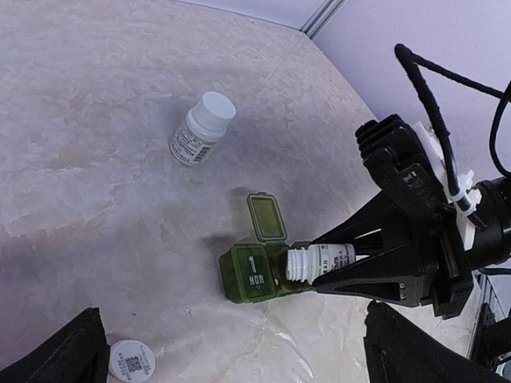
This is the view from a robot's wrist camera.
Query: Which horizontal direction in the image must a gripper holding the lid @ (264, 212) go to deliver it to the printed code @ (134, 365), left or right?
Result: left
Query: Counting pixel columns from the left edge, does the printed code @ (134, 365) come after the middle column?
Result: no
